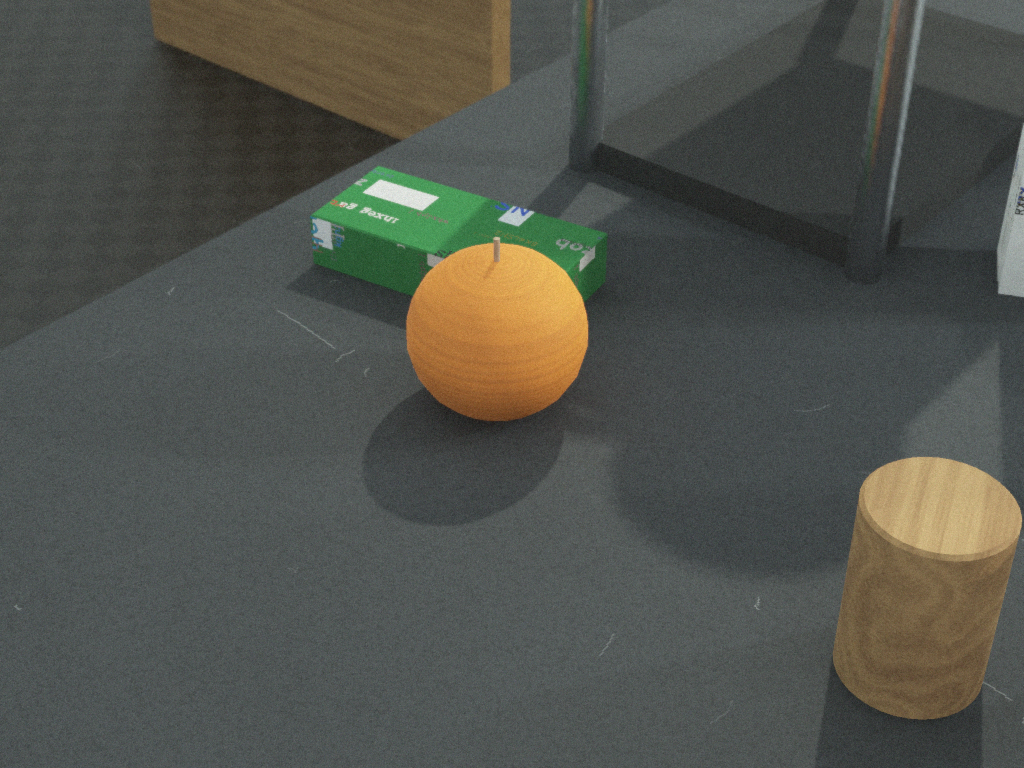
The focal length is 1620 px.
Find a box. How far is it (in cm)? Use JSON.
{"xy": [435, 224], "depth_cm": 74.8}
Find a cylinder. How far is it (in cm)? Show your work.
Pixel: (924, 586)
Opposite edges: (894, 715), (951, 460)
Apparent size = sqrt((951 - 894)^2 + (715 - 460)^2) = 261 px
Physical size: about 8.7 cm
Distance from the camera = focal length * physical size / apparent size = 1620 * 8.7 / 261 = 54.0 cm
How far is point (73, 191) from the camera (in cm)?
238.3
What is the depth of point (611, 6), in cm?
293.8
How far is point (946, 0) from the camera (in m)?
1.030
